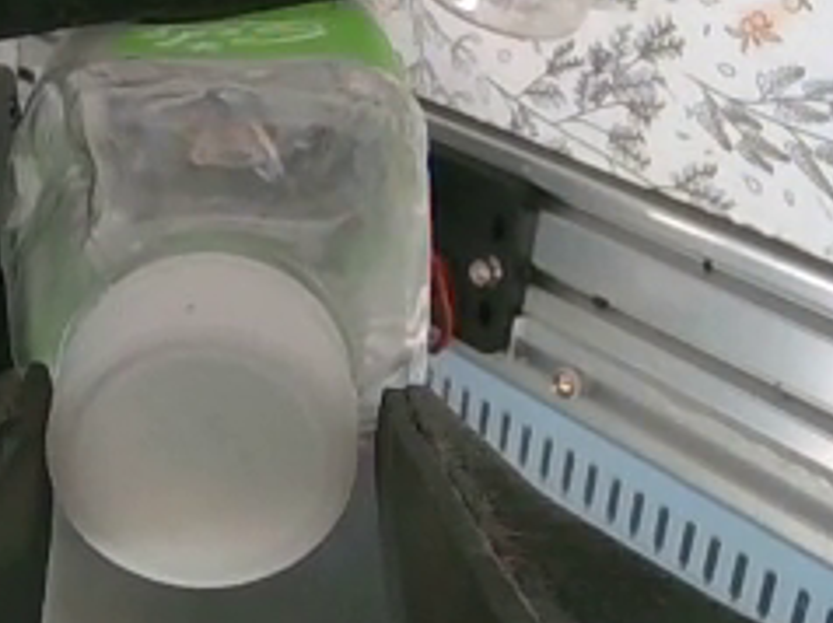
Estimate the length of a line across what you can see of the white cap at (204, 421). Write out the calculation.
Actual size ≈ 3.4 cm
Opposite edges: (204, 257), (204, 586)
Apparent size = 586 − 257 = 329 px
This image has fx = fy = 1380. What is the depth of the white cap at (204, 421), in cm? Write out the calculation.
Depth = focal length × actual size / apparent size = 1380 × 3.4 / 329 = 14.3 cm
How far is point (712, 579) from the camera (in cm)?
47.0
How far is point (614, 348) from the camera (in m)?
0.49
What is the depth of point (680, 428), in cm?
47.1
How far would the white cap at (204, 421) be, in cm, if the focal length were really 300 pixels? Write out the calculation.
Depth = focal length × actual size / apparent size = 300 × 3.4 / 329 = 3.1 cm
